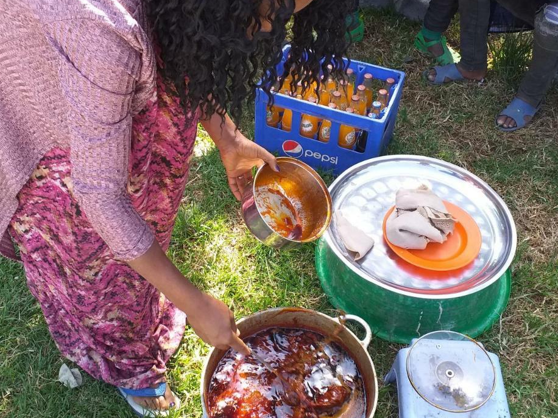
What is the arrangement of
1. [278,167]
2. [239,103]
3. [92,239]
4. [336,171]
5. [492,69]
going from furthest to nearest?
[492,69] → [336,171] → [278,167] → [92,239] → [239,103]

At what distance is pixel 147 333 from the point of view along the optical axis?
206 centimetres

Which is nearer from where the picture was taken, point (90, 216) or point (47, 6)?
point (47, 6)

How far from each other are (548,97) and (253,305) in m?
2.41

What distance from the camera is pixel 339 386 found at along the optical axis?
6.26ft

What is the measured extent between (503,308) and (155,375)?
153cm

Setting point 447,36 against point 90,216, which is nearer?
point 90,216

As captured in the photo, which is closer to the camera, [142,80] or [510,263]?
[142,80]

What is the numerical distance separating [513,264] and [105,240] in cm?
206

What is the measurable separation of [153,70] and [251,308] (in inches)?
59.9

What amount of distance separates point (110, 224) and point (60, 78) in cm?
33

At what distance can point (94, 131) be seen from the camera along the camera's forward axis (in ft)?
3.57

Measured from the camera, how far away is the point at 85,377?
2.20 m

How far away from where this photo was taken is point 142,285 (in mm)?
1858

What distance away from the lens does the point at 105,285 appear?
174 centimetres

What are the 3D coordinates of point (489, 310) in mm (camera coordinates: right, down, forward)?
(920, 442, 2399)

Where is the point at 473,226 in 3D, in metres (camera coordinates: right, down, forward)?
(0.88, 0.08, 2.47)

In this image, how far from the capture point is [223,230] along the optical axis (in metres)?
2.72

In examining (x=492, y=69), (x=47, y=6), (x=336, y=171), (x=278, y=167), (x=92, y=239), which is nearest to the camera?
(x=47, y=6)

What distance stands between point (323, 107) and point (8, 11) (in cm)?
184

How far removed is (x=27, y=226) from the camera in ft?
5.23

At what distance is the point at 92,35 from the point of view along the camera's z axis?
3.27 ft

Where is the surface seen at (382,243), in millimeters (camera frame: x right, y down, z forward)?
(460, 154, 2429)
